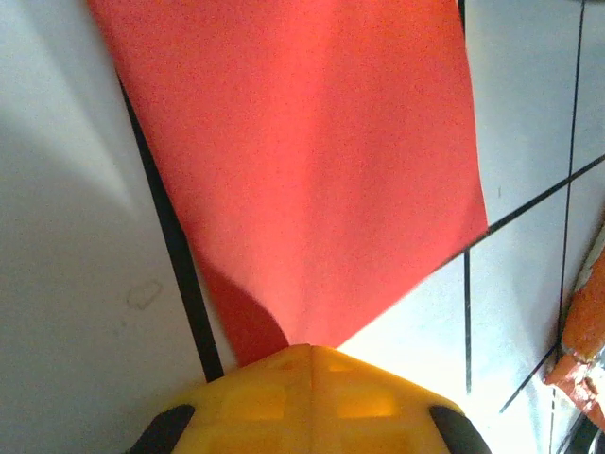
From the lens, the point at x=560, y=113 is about seventeen centimetres away.
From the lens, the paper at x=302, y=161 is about eight centimetres away.
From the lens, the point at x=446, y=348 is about fourteen centimetres away.
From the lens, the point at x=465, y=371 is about fifteen centimetres away.
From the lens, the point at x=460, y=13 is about eleven centimetres away.
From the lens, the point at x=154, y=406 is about seven centimetres away.
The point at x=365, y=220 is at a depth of ten centimetres.
